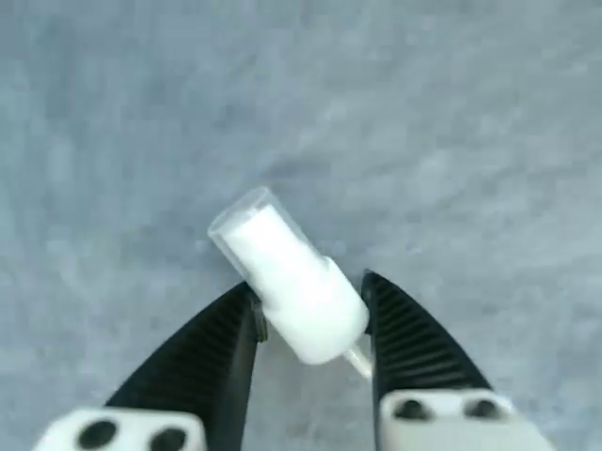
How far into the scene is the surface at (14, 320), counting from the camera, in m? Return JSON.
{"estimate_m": 0.134}

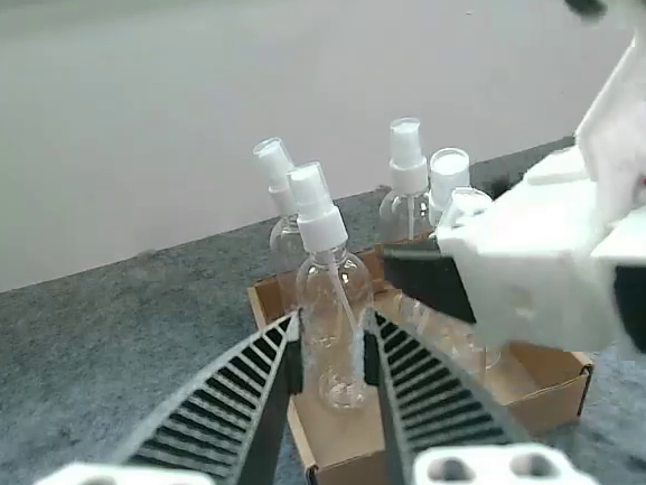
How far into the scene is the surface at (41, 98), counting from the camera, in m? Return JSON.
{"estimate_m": 0.391}

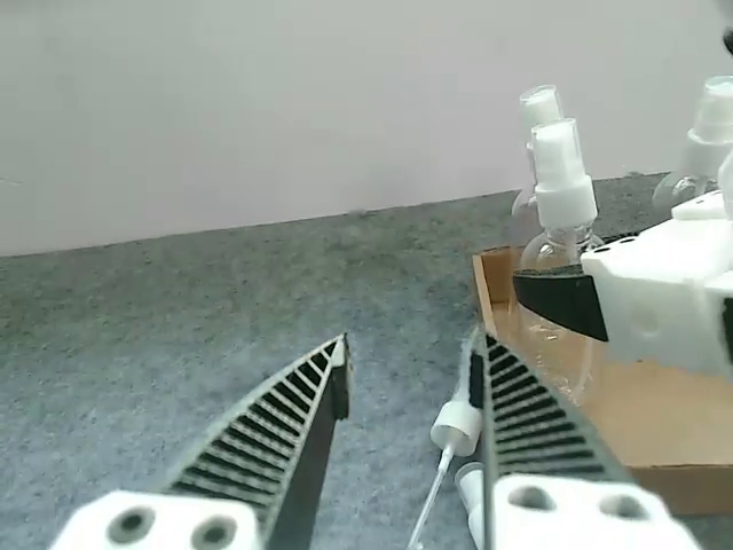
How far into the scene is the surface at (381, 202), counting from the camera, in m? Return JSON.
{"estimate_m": 0.464}

